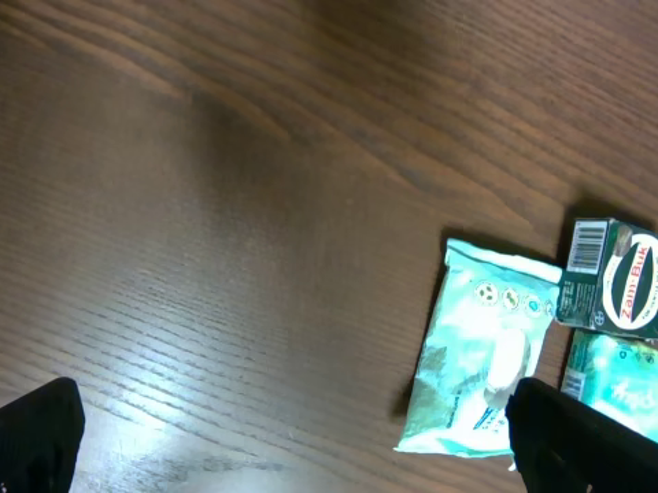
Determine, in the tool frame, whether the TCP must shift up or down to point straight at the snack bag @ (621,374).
down
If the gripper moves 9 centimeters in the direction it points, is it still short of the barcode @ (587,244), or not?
Yep.
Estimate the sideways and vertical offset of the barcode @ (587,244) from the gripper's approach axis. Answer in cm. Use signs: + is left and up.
(-17.4, -4.0)
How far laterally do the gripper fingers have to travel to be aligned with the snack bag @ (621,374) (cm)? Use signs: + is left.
-19.1
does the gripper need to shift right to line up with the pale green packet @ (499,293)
Yep.
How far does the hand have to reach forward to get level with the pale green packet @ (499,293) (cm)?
13.8
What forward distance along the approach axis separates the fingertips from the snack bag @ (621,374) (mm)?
126
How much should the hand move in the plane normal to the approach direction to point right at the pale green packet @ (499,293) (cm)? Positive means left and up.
(-11.5, -5.8)
